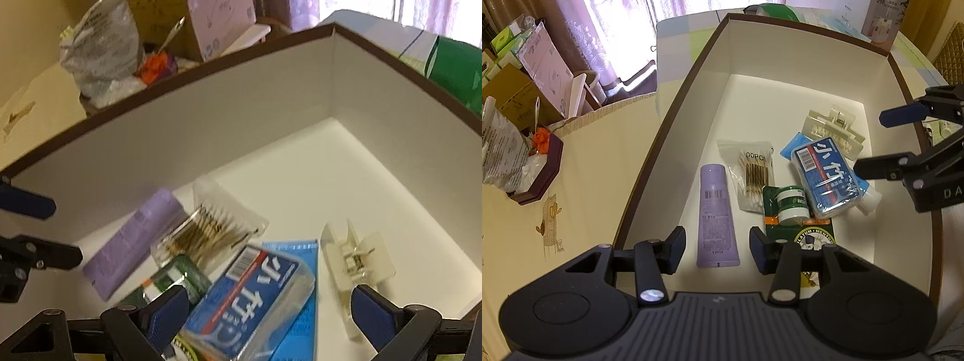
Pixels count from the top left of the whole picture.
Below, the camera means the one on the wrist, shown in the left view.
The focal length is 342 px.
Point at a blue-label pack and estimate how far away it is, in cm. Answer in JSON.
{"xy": [253, 312], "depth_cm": 20.4}
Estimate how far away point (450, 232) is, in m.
0.267
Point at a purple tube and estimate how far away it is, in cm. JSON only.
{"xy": [130, 244], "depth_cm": 27.8}
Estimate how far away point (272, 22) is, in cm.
154.2
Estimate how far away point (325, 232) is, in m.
0.257
